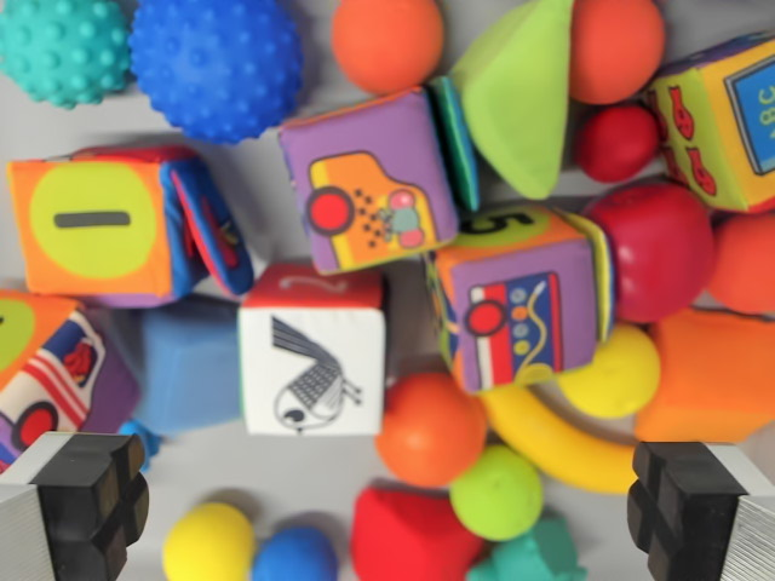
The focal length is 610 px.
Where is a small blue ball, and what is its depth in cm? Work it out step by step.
Pixel: (294, 557)
Endpoints: (258, 553), (334, 553)
Size in pixels = 334 − 258 = 76 px
Actual size ≈ 5.3 cm
Depth = focal length × actual size ÷ size in pixels = 610 × 5.3 ÷ 76 = 42.5 cm
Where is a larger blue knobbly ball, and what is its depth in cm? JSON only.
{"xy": [216, 63], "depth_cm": 28.7}
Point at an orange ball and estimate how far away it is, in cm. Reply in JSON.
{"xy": [388, 42], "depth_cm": 30.6}
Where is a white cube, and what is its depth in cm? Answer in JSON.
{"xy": [313, 354], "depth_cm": 33.4}
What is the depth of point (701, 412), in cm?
39.2
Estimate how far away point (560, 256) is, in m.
0.32
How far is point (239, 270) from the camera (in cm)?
35.1
